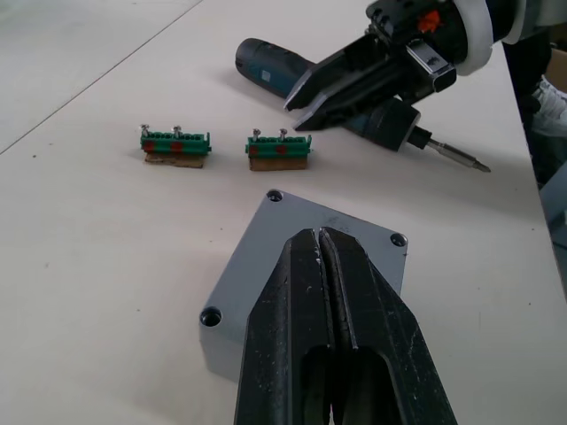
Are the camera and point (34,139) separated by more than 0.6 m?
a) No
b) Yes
a)
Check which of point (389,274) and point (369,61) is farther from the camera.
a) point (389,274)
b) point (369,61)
b)
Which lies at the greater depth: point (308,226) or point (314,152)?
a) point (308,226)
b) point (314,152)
b)
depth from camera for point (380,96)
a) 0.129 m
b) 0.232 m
b)
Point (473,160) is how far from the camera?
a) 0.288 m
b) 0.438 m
a)
